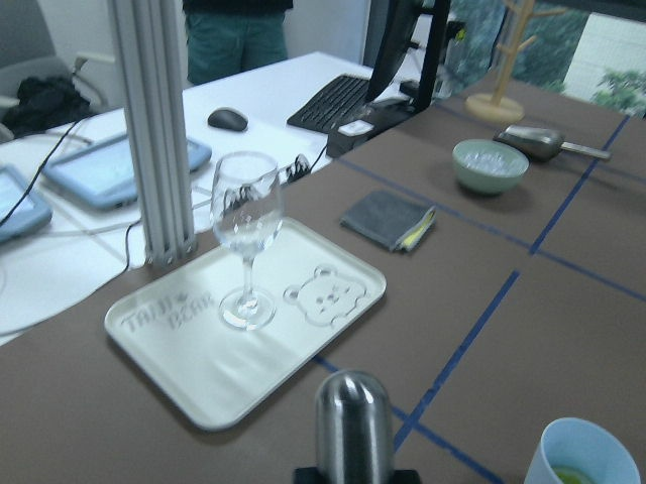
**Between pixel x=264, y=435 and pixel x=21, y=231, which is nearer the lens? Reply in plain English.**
Should be pixel x=264, y=435.

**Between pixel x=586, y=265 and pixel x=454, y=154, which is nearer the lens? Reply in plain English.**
Should be pixel x=586, y=265.

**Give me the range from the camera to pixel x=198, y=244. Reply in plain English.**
24.4 in, roughly.

